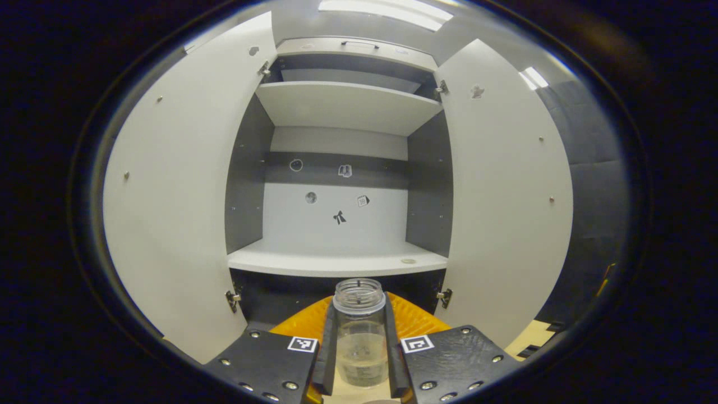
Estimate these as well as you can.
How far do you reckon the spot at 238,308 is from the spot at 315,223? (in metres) approx. 0.401 m
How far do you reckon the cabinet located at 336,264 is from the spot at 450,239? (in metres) approx. 0.266 m
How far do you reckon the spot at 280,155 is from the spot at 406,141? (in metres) approx. 0.487 m
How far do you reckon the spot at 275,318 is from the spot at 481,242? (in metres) approx. 0.518 m
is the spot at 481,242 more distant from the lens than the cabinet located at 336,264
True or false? false
